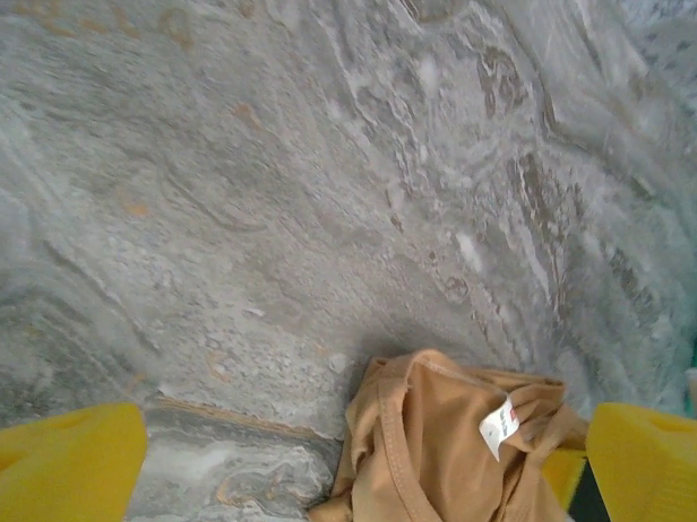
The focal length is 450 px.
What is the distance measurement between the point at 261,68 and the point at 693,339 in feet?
1.870

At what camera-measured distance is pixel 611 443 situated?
0.276 feet

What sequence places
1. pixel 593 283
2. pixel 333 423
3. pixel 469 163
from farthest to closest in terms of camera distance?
pixel 593 283, pixel 469 163, pixel 333 423

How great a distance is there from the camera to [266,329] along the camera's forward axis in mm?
205

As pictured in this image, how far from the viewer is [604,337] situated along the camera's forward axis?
15.22 inches

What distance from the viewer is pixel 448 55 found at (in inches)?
10.48

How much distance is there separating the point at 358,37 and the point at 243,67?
0.068 m

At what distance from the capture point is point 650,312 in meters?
0.437

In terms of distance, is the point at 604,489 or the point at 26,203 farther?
the point at 26,203

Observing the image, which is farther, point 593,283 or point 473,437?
point 593,283

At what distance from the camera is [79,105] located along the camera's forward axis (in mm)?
161

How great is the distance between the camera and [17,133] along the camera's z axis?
0.151m

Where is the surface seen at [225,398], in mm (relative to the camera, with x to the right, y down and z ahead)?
(-54, 60, 195)

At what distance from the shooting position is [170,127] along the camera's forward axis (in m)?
0.179

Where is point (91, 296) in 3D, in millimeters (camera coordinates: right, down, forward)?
(-95, 13, 165)

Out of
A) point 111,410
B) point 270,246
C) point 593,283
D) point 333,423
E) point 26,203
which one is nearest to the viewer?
point 111,410

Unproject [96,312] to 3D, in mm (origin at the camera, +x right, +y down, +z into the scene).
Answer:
(-94, 19, 166)

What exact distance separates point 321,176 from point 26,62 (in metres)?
0.120

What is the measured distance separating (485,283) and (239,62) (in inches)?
7.78

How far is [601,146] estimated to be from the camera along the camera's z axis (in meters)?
0.373

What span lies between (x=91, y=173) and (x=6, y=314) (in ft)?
0.184

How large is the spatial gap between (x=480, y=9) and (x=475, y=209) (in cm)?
12.9

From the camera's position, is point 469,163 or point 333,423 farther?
point 469,163
